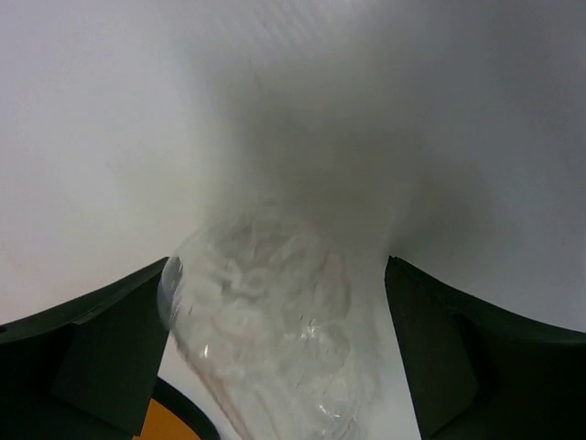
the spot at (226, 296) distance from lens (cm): 17.3
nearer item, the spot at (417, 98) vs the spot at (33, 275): spot at (417, 98)
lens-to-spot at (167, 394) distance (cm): 28.7
